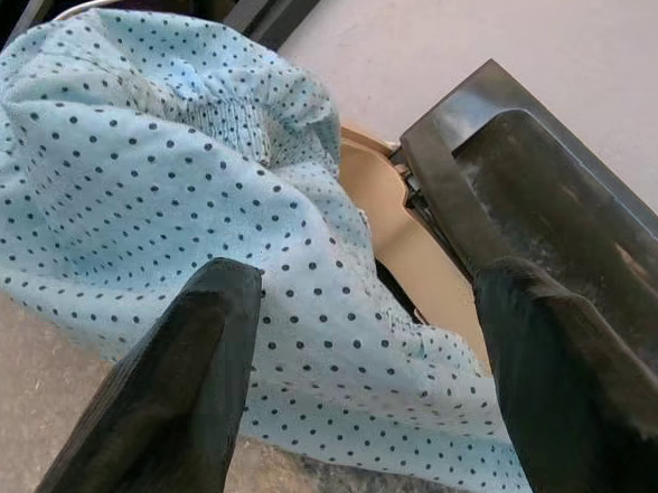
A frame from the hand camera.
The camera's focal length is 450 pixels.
1. Looking at this photo, what's the depth of the surface at (374,330) (cm)?
10.9 cm
2. depth of the surface at (459,461)
Measure in cm.
17.0 cm
3. Camera distance of the surface at (227,133) (cm)?
18.4 cm
4. How far off is the surface at (244,233) from whoever took this picture (cm)?
12.1 cm
